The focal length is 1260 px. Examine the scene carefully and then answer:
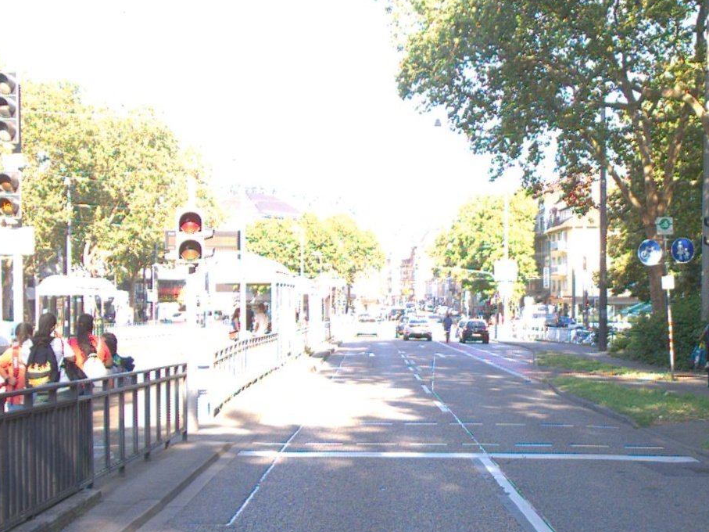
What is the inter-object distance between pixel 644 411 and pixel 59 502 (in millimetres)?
13154

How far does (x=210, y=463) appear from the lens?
1376cm

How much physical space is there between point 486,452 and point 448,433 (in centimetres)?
257

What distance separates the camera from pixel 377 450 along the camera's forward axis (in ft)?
52.3

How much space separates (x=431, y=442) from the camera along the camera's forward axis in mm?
16845

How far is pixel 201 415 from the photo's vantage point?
2057cm

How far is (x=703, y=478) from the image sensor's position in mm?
13050

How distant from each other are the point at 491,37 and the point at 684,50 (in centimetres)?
2077

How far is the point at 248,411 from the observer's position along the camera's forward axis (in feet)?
67.8

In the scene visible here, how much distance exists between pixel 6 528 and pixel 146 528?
175 centimetres

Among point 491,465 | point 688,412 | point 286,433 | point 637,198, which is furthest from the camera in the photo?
point 637,198

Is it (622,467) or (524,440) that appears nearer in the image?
(622,467)

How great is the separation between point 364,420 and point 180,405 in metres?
5.10

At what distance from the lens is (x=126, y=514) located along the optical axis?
1009 cm

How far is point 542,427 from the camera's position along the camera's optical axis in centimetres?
1906

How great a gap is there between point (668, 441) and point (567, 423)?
2.93 meters

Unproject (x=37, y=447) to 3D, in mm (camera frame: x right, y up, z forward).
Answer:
(-2267, -1246, 9154)

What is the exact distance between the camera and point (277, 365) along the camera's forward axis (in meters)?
32.6

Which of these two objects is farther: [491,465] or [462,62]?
[462,62]

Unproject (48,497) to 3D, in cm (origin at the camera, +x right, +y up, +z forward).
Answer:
(-226, -163, 942)

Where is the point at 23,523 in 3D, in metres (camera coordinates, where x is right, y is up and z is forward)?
(-2.26, -1.67, 8.67)

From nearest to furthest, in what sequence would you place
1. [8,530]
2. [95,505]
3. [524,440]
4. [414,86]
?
1. [8,530]
2. [95,505]
3. [524,440]
4. [414,86]

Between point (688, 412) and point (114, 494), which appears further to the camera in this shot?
point (688, 412)
